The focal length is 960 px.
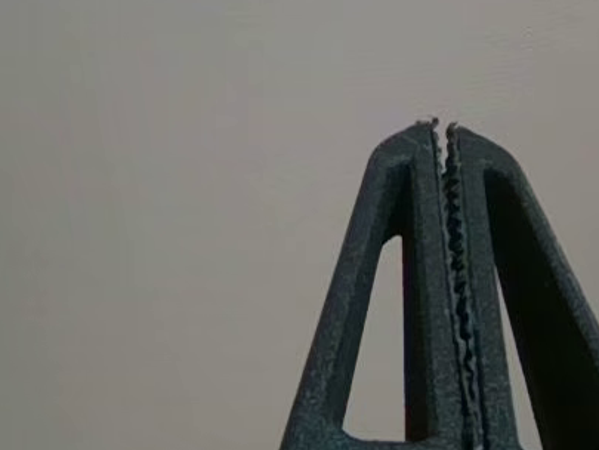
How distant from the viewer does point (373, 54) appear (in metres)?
0.530

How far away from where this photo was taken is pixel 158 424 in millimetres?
719

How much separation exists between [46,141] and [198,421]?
0.264 metres

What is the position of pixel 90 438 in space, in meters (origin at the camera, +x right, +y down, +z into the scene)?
(-0.157, 0.163, 0.728)

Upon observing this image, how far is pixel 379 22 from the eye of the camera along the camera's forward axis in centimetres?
51.8

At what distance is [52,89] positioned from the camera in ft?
1.769

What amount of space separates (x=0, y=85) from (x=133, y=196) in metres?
0.103

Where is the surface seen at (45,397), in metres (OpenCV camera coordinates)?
(-0.184, 0.125, 0.698)

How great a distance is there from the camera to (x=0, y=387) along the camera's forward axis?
2.262 feet

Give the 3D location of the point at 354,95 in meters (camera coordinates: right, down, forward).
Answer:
(0.032, -0.075, 0.546)

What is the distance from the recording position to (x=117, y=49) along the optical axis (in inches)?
20.64

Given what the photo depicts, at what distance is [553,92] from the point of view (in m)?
0.547

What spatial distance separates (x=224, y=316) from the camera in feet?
2.140

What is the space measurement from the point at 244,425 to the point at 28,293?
0.196m

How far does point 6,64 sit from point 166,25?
0.092 m

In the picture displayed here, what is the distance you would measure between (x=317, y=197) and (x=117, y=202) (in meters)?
0.123

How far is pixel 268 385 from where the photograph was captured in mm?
696
